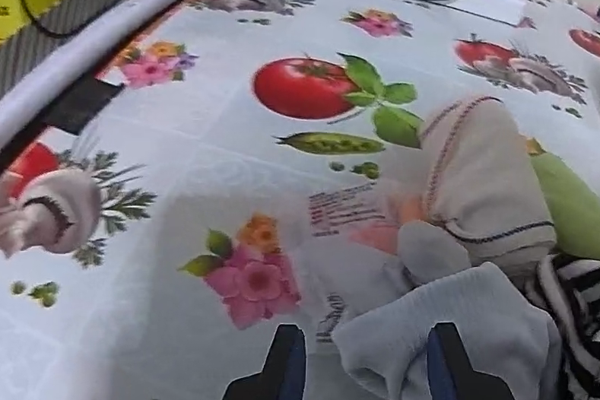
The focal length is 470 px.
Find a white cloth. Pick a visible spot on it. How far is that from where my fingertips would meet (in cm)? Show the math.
Where the fingertips would meet: at (361, 340), depth ≈ 13.1 cm
White cloth: at (484, 193), depth ≈ 17.8 cm
Forward = object depth − fingertip depth = 17.8 − 13.1 = 4.7 cm
Right of the fingertips ≈ 4.7 cm
Down from the fingertips ≈ -4.4 cm
Straight-line distance = √(forward² + right² + down²) = √(4.7² + 4.7² + (-4.4)²) = 8.0 cm
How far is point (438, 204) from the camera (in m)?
0.186
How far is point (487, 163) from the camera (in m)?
0.182
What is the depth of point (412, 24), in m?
0.374
